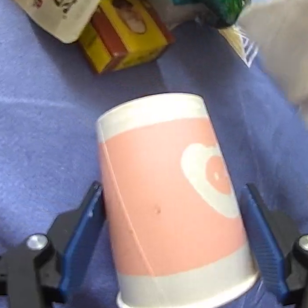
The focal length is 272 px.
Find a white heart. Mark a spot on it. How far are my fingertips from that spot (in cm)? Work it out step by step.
Where the fingertips would meet: pixel (171, 197), depth ≈ 13.1 cm
White heart: pixel (199, 179), depth ≈ 10.1 cm
Ahead = object depth - fingertip depth = 10.1 - 13.1 = -3.0 cm
Right of the fingertips ≈ 1.1 cm
Down from the fingertips ≈ -1.5 cm
Total distance = sqrt(ahead^2 + right^2 + down^2) = sqrt((-3.0)^2 + 1.1^2 + (-1.5)^2) = 3.5 cm
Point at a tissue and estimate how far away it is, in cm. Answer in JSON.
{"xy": [300, 59], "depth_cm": 17.8}
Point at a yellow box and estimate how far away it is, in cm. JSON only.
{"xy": [125, 37], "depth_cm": 15.0}
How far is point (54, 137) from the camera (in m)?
0.131
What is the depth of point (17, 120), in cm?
12.0
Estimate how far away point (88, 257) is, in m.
0.089
